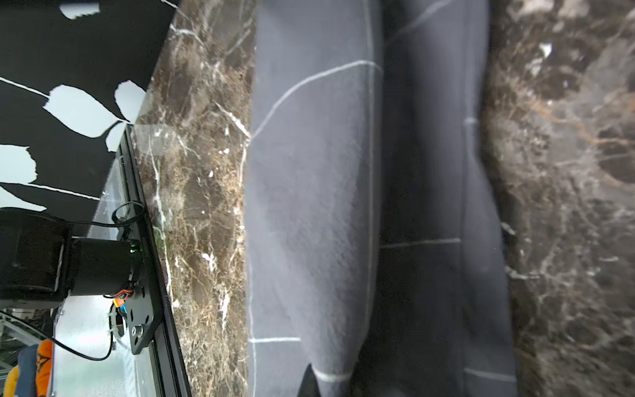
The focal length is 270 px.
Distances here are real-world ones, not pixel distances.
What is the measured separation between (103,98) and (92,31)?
0.103 m

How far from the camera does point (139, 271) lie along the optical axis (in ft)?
1.102

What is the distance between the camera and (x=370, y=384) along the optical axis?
0.109m

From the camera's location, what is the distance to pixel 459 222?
105 millimetres

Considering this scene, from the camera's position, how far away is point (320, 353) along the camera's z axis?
0.078 metres

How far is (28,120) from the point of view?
19.72 inches

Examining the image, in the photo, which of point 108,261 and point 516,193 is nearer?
point 516,193

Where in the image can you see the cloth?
[316,177]

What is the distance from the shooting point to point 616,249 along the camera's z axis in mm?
82

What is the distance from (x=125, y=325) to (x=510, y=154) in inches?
17.33

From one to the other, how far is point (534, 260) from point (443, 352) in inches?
1.83

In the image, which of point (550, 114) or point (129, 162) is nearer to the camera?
point (550, 114)

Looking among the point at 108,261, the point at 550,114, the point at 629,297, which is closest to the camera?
the point at 629,297

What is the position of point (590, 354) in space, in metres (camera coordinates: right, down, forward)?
(0.089, 0.047, 0.081)

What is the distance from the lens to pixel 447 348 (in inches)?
3.88

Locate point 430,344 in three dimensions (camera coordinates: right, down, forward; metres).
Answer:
(0.045, 0.054, 0.102)

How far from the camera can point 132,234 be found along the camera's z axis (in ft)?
1.235

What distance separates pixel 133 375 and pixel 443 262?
1.201ft
